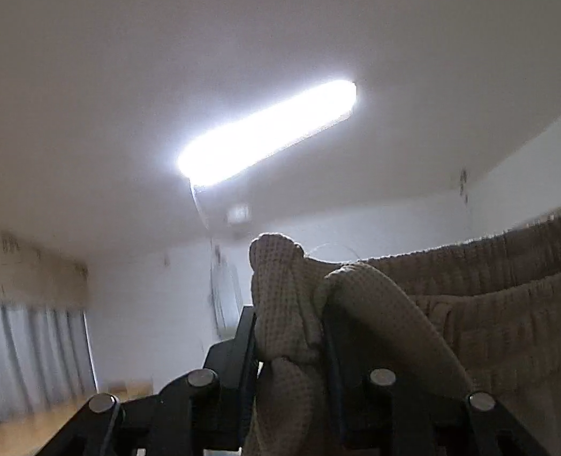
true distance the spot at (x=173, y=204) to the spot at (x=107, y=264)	2.2 ft
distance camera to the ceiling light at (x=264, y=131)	2.5 ft
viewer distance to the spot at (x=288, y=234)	5.3 ft
